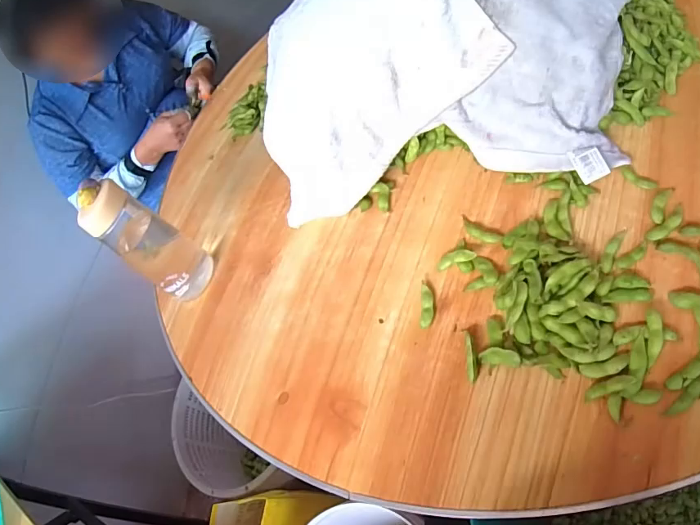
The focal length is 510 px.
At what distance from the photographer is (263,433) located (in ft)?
1.537

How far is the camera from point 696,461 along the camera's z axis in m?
0.271

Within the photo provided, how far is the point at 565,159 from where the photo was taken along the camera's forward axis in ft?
1.458

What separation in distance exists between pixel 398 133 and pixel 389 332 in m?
0.211

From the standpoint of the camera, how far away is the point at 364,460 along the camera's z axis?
40.2 centimetres

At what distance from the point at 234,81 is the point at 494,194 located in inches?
26.30

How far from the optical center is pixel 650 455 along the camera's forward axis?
0.292m

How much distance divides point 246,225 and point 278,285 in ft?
0.417

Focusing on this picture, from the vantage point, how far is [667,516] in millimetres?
430

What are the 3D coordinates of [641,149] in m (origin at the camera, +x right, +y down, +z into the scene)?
(0.277, -0.122, 0.428)

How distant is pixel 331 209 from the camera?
554mm

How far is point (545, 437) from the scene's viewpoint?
0.339m

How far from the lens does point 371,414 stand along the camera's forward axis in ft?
1.379

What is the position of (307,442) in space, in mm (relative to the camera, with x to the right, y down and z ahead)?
(-44, 159, 439)

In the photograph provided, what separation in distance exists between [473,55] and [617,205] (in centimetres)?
20.2

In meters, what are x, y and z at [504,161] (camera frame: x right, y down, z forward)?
(0.146, -0.102, 0.472)
